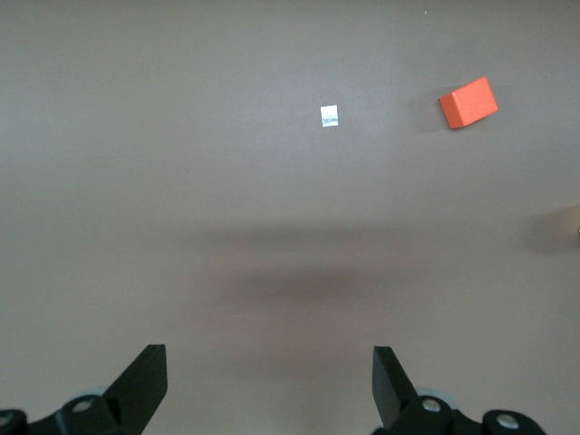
> Guess how far pixel (x=482, y=160) is from the lens.
Around 21 inches
> Could you check if pixel (x=339, y=72) is closer to the camera than 9 inches? Write 1 for yes and 0 for no.
0
> How far into the scene is pixel (x=102, y=352), counting from the camera?
Around 24 inches
> Pixel (x=444, y=111) is how far from the camera?
Around 20 inches
> Depth of pixel (x=476, y=144) from the viewer?
Around 21 inches
> In this picture, how far from the camera is pixel (x=234, y=148)?
Around 21 inches
> How much distance separates the camera from pixel (x=277, y=242)?
Around 22 inches
> In three-dimensional space, how far apart are pixel (x=482, y=160) and pixel (x=277, y=242)?
Around 13 inches
